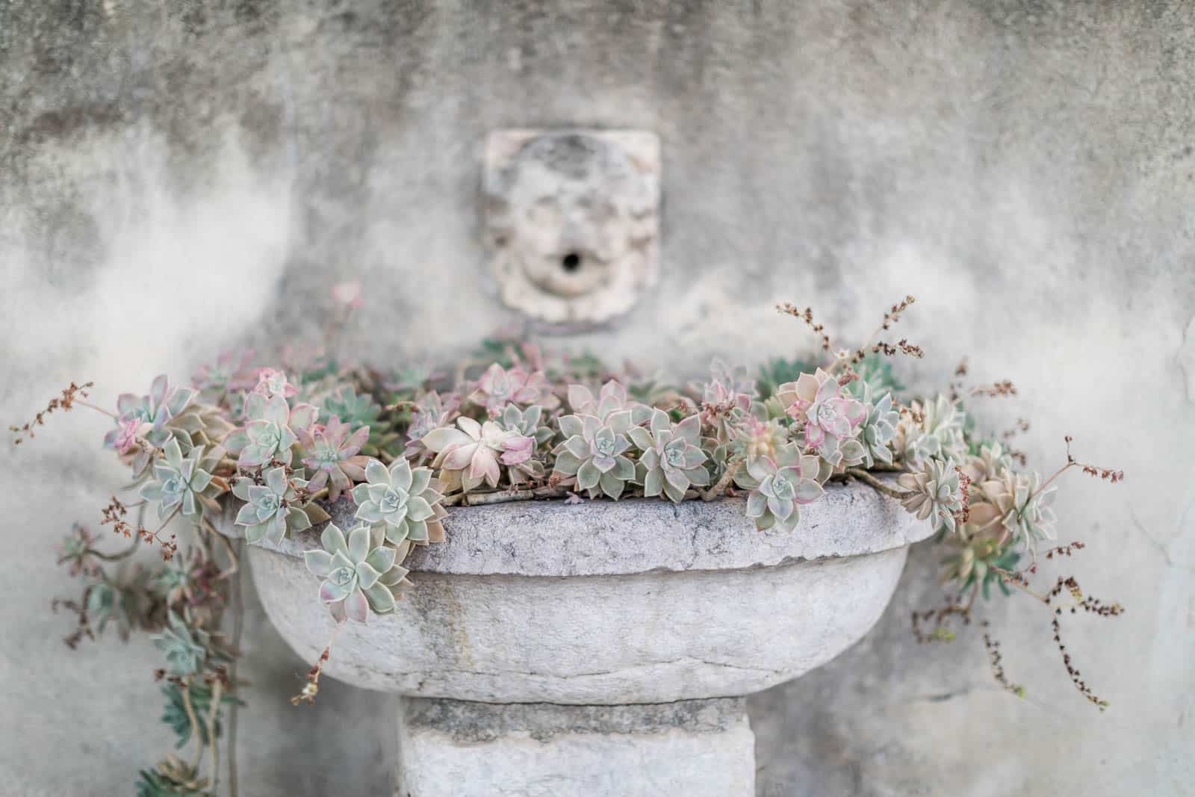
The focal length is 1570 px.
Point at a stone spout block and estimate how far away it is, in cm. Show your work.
Pixel: (573, 221)
Edge pixels: (570, 131), (575, 326)
Apparent size = √((575 - 570)² + (326 - 131)²) = 195 px
Physical size ≈ 22.8 cm
Distance = focal length · physical size / apparent size = 1570 · 22.8 / 195 = 183.6 cm
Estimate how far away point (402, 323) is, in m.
1.853
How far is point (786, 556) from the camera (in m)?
1.334
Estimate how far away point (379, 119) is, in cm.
182.4
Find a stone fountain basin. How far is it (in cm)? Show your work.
Pixel: (607, 599)
Edge pixels: (278, 627), (899, 575)
Apparent size = √((899 - 278)² + (627 - 575)²) = 623 px
Physical size ≈ 53.7 cm
Distance = focal length · physical size / apparent size = 1570 · 53.7 / 623 = 135.3 cm
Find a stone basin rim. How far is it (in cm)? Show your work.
Pixel: (641, 535)
Edge pixels: (230, 531), (927, 526)
Apparent size = √((927 - 230)² + (531 - 526)²) = 697 px
Physical size ≈ 58.2 cm
Distance = focal length · physical size / apparent size = 1570 · 58.2 / 697 = 131.1 cm
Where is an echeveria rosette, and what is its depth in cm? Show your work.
Pixel: (358, 571)
Edge pixels: (320, 540), (396, 599)
Apparent size = √((396 - 320)² + (599 - 540)²) = 96 px
Physical size ≈ 7.8 cm
Distance = focal length · physical size / apparent size = 1570 · 7.8 / 96 = 127.6 cm
